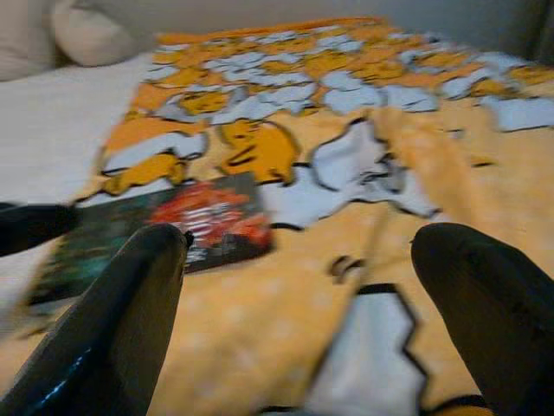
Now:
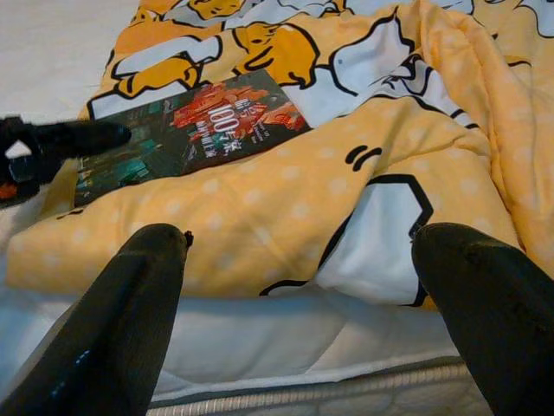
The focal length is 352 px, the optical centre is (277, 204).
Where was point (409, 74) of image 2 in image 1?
[384, 171]
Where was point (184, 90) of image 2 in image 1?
[170, 187]
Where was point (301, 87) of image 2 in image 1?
[281, 185]
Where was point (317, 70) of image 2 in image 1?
[296, 168]
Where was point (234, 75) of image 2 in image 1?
[219, 175]
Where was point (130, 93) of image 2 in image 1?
[116, 190]
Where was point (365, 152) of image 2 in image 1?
[348, 264]
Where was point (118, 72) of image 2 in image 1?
[107, 168]
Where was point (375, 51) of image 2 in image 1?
[351, 148]
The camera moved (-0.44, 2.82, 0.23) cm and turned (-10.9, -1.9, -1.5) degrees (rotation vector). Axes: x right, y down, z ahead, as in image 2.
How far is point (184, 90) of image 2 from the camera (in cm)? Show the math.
Same point in image 1: (170, 187)
Lens distortion: small
With the camera's turn undone = (170, 187) rotated by (10.9, 1.9, 1.5) degrees = (181, 116)
Parallax in y = 116 - 90 = 26 px
Pixels from centre = 116 - 204 = -88 px
Depth = (focal length * move down - pixels from centre * move ahead) / parallax = (352 * 2.82 - (-88) * 0.23) / 26 = (992.64 - (-20.24)) / 26 = 1012.88 / 26 = 39.0 cm
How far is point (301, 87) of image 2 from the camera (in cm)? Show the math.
Same point in image 1: (281, 185)
Lens distortion: small
With the camera's turn undone = (281, 185) rotated by (10.9, 1.9, 1.5) degrees = (294, 117)
Parallax in y = 117 - 87 = 30 px
Pixels from centre = 117 - 204 = -87 px
Depth = (focal length * move down - pixels from centre * move ahead) / parallax = (352 * 2.82 - (-87) * 0.23) / 30 = (992.64 - (-20.01)) / 30 = 1012.65 / 30 = 33.8 cm
